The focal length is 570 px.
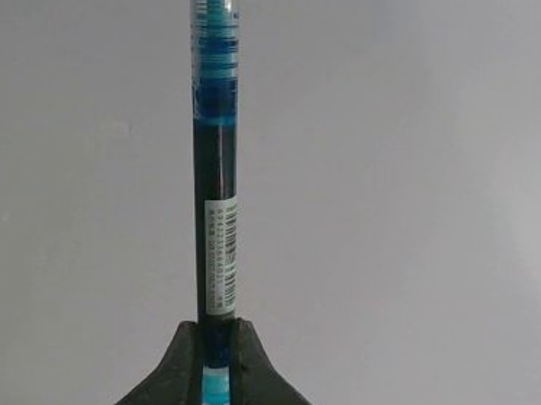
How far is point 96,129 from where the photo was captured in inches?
19.88

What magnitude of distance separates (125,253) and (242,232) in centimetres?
11.7

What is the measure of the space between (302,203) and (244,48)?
0.15 metres

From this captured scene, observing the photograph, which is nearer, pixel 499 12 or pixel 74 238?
pixel 499 12

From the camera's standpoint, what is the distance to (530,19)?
48.3 cm

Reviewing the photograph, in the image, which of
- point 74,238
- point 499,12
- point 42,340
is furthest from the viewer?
point 42,340

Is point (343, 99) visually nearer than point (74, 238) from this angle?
Yes

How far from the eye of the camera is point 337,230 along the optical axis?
0.55 m

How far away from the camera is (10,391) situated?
23.75 inches

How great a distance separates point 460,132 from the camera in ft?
1.69

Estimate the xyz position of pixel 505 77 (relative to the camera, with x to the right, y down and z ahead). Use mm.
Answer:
(196, -103, 499)

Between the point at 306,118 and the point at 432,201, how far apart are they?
141mm

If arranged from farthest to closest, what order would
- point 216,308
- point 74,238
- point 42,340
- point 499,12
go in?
point 42,340 → point 74,238 → point 499,12 → point 216,308

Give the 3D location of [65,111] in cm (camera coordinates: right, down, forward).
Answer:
(-18.0, -8.0, 49.8)

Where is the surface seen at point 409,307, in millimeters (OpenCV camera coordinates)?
(140, 106, 576)

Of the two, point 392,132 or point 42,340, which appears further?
point 42,340

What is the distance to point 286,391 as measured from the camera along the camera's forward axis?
0.10 meters

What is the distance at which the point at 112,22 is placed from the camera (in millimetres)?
475

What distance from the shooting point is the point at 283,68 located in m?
0.49

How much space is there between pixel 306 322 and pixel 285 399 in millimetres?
501

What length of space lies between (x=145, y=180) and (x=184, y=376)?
1.441 ft

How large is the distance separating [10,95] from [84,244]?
0.15 meters

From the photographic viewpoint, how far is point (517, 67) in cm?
49.6
